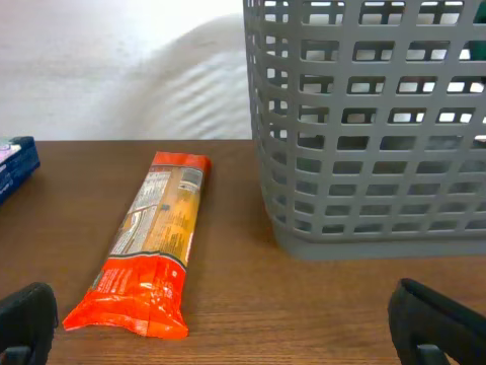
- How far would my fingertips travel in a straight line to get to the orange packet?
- Close to 7.7 in.
